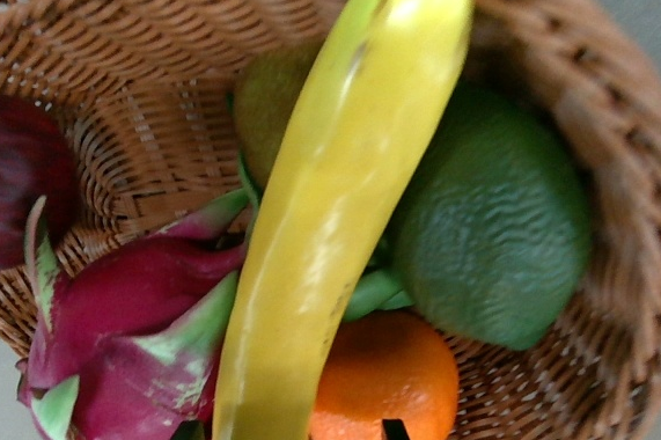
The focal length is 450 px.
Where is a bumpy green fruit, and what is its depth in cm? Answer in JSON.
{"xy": [493, 228], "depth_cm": 12.6}
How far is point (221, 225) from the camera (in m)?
0.222
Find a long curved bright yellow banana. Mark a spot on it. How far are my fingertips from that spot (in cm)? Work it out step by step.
Where the fingertips would meet: at (291, 438), depth ~ 16.4 cm
Long curved bright yellow banana: at (330, 249), depth ~ 13.3 cm
Ahead = object depth - fingertip depth = 13.3 - 16.4 = -3.1 cm
Right of the fingertips ~ 1.4 cm
Down from the fingertips ~ -6.7 cm
Distance = sqrt(ahead**2 + right**2 + down**2) = sqrt((-3.1)**2 + 1.4**2 + (-6.7)**2) = 7.5 cm
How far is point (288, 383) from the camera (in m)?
0.153
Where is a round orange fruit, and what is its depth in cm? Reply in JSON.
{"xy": [387, 389], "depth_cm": 17.3}
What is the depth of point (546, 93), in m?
0.124
